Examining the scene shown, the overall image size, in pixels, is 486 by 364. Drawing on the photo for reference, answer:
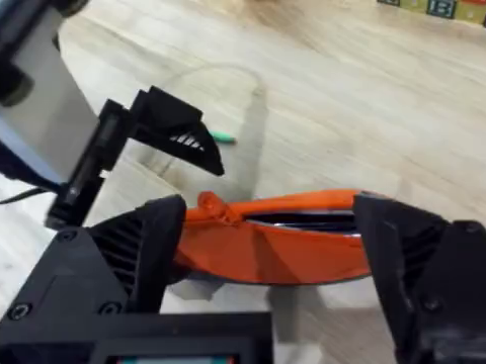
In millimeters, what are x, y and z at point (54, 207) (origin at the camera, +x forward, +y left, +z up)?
(269, 131, -17)

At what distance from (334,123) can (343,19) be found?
0.14 m

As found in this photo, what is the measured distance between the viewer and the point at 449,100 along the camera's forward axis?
1.201 ft

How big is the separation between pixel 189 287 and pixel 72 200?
179 millimetres

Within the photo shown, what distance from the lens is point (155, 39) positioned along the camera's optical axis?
530mm

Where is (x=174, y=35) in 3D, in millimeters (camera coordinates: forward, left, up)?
(520, 94, 204)

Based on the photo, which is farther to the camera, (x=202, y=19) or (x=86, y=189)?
(x=202, y=19)

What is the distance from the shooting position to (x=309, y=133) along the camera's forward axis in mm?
409

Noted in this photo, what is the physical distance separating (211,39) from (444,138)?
12.49 inches

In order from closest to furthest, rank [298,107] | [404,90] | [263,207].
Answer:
[263,207]
[404,90]
[298,107]

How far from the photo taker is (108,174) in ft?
1.59

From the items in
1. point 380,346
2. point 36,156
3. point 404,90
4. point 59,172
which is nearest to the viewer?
point 36,156

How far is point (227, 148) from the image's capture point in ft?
1.44

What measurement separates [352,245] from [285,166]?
0.463 feet

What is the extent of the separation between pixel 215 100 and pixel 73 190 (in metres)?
0.24

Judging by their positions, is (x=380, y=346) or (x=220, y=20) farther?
(x=220, y=20)

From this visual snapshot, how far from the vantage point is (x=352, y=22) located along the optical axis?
0.43m

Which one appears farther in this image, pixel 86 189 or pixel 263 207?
pixel 263 207

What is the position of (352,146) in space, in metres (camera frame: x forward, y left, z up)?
(0.387, -0.117, 0.038)

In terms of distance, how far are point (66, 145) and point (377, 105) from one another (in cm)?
30.2

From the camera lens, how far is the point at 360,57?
0.41m

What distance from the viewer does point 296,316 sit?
358mm

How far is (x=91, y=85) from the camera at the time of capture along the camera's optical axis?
544mm
